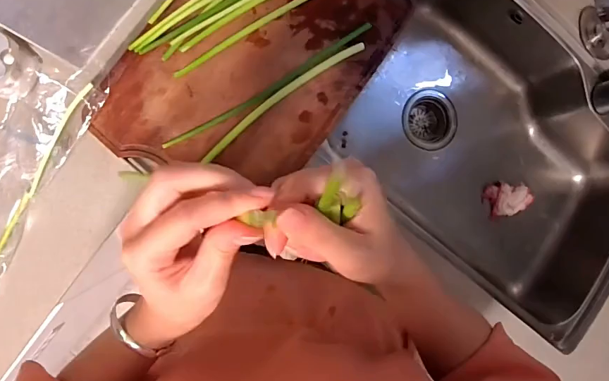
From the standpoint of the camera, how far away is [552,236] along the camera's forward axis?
78.4 centimetres

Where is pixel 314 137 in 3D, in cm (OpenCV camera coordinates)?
(1.2, -6.3, 51.9)

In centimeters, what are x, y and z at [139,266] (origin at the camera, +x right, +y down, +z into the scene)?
(-8.4, 4.2, 21.2)

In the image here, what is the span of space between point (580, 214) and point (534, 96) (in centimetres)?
28.0

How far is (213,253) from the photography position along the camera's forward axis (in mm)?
216

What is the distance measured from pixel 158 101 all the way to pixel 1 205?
282mm

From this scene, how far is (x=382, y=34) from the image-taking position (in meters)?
0.509

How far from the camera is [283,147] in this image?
0.515m

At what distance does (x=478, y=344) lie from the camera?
343 mm

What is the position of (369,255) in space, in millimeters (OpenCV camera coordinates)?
(37, 37, 239)

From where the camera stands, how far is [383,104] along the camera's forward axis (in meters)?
0.755

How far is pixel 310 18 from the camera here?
50.9 cm

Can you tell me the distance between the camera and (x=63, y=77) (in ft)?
1.465

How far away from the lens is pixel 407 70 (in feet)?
2.478
